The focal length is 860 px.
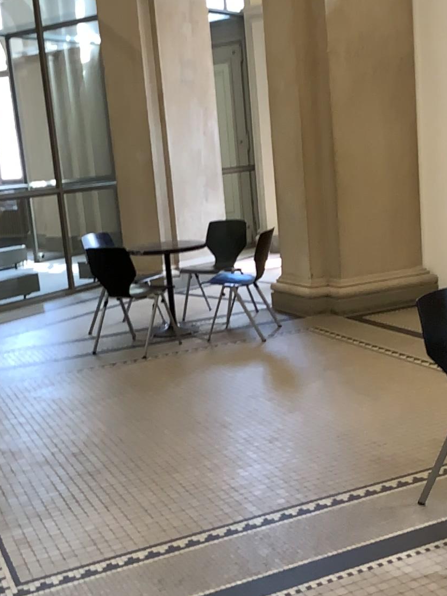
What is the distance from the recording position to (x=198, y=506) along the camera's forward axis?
11.6 ft

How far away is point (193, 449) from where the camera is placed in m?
4.17

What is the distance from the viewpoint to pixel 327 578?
283 cm

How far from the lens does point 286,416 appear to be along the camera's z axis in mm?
4524

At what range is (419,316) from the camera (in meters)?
3.36

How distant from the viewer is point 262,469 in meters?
3.85

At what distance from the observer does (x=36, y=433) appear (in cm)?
462

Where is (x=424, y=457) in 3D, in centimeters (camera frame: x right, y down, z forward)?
(91, 72, 386)

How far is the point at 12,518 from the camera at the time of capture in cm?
353

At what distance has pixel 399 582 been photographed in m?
2.76

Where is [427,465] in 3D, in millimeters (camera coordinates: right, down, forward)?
(894, 733, 3731)
